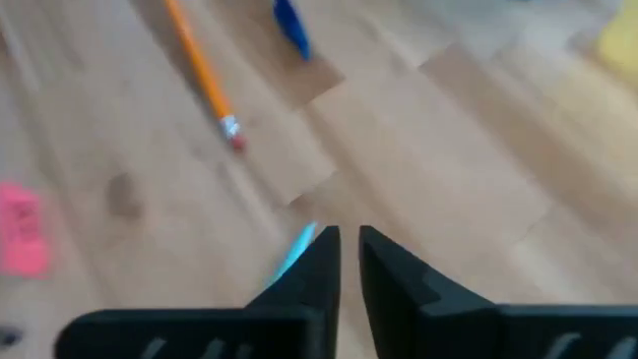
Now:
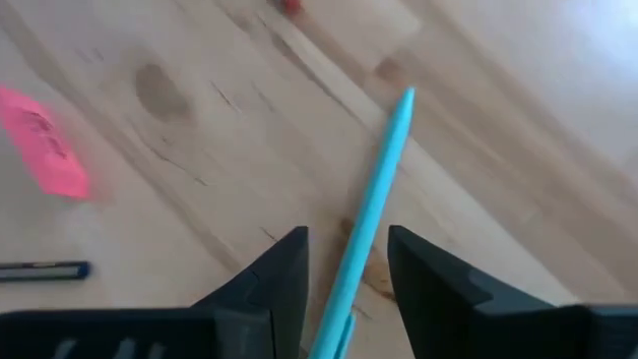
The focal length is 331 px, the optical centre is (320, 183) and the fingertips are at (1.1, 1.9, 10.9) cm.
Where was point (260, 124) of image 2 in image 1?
[190, 230]
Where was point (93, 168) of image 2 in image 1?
[54, 250]
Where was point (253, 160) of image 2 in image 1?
[176, 257]
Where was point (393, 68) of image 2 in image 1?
[305, 203]
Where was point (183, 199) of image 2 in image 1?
[110, 282]
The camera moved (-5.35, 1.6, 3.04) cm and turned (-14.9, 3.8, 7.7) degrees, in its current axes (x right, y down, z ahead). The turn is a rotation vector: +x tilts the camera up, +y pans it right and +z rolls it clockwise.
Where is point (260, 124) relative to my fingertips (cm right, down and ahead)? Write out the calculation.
In image 1: (190, 230)
Lens distortion: small
Corrected for the turn = (190, 230) rotated by (14.9, -3.8, -7.7) degrees = (167, 163)
Disparity in x = 167 - 260 = -93 px
Pixels from centre = 167 - 320 = -153 px
Depth = (focal length * move right - pixels from centre * move ahead) / disparity = (331 * (-5.35) - (-153) * 3.04) / (-93) = (-1770.85 - (-465.12)) / (-93) = -1305.73 / (-93) = 14.0 cm
Right of the camera = (x - centre x) * depth / focal length = (260 - 320) * 14.0 / 331 = -2.5 cm
Down from the camera = (y - centre y) * depth / focal length = (124 - 183) * 14.0 / 331 = -2.5 cm
From the fingertips = (right, down, depth) - fingertips = (-2.5, -2.5, 14.0) - (1.1, 1.9, 10.9) = (-3.6, -4.4, 3.1) cm
If I closed now, would that point be between the fingertips? no
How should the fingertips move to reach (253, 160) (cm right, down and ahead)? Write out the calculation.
In image 1: (176, 257)
Lens distortion: small
Corrected for the turn = (176, 257) rotated by (14.9, -3.8, -7.7) degrees = (160, 191)
Disparity in x = 160 - 253 = -93 px
Pixels from centre = 160 - 320 = -160 px
Depth = (focal length * move right - pixels from centre * move ahead) / disparity = (331 * (-5.35) - (-160) * 3.04) / (-93) = (-1770.85 - (-486.4)) / (-93) = -1284.45 / (-93) = 13.8 cm
Right of the camera = (x - centre x) * depth / focal length = (253 - 320) * 13.8 / 331 = -2.8 cm
Down from the camera = (y - centre y) * depth / focal length = (160 - 183) * 13.8 / 331 = -1.0 cm
From the fingertips = (right, down, depth) - fingertips = (-2.8, -1.0, 13.8) - (1.1, 1.9, 10.9) = (-3.9, -2.9, 2.9) cm
If I closed now, would that point be between the fingertips? no
